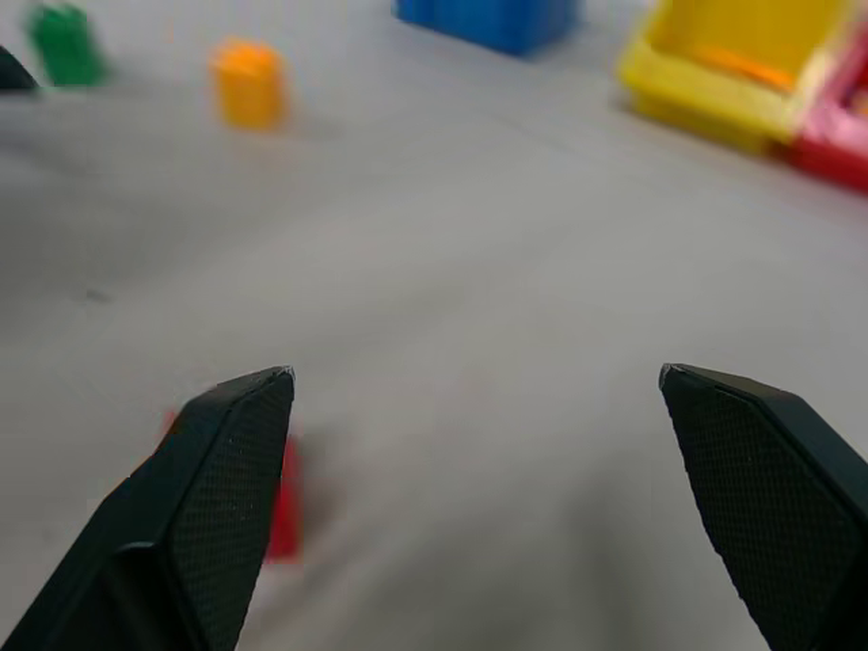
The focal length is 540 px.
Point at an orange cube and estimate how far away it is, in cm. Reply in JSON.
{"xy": [251, 82], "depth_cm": 30.9}
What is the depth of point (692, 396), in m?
0.092
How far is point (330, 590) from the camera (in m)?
0.136
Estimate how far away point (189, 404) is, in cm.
7.6
